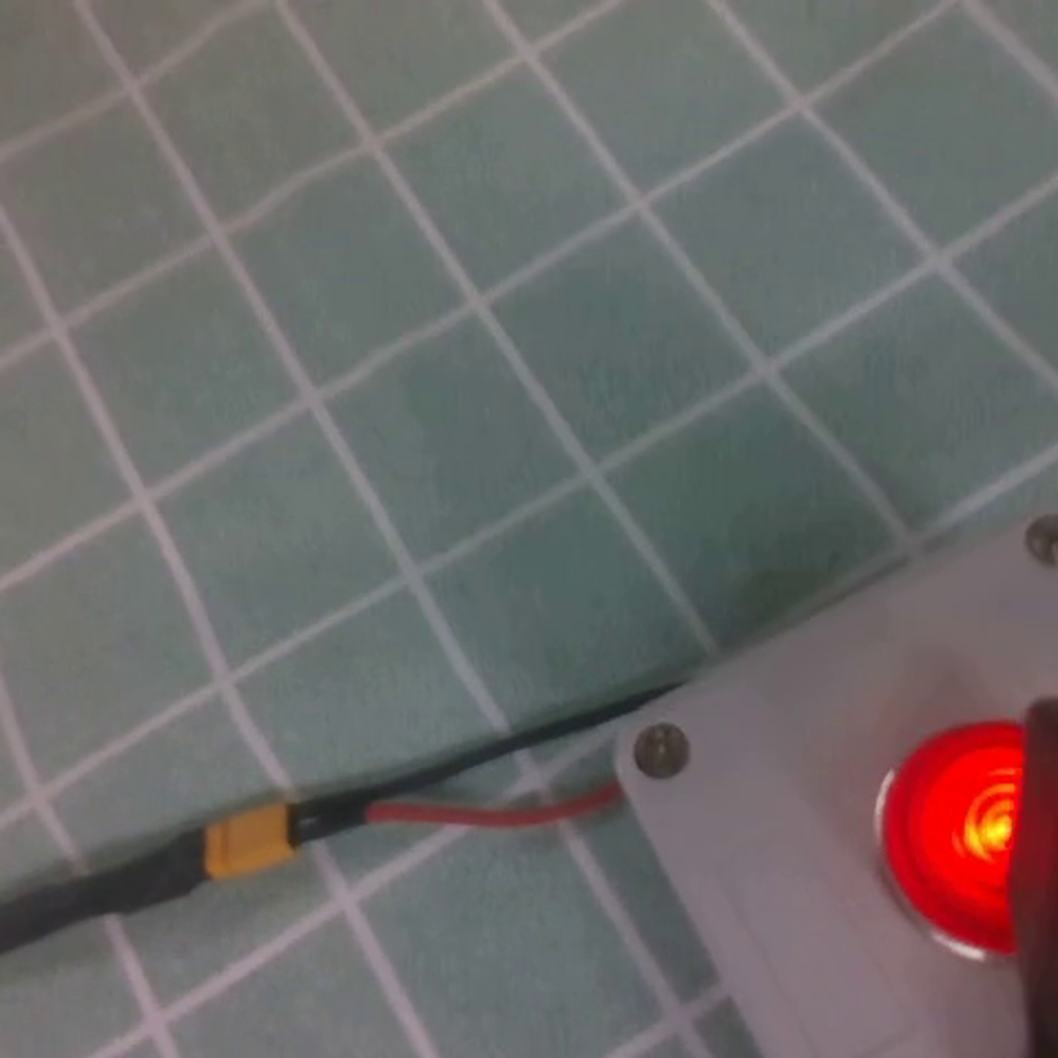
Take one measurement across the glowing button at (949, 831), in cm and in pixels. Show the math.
Physical size ~ 2.5 cm
Edge pixels: (949, 731), (949, 944)
Apparent size = 944 - 731 = 213 px
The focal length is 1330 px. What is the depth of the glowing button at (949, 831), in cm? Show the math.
Depth = focal length * physical size / apparent size = 1330 * 2.5 / 213 = 15.6 cm
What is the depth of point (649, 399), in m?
0.268
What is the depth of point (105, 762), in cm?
26.1
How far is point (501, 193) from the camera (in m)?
0.290
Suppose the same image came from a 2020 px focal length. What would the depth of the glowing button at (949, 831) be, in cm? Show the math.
Depth = focal length * physical size / apparent size = 2020 * 2.5 / 213 = 23.7 cm
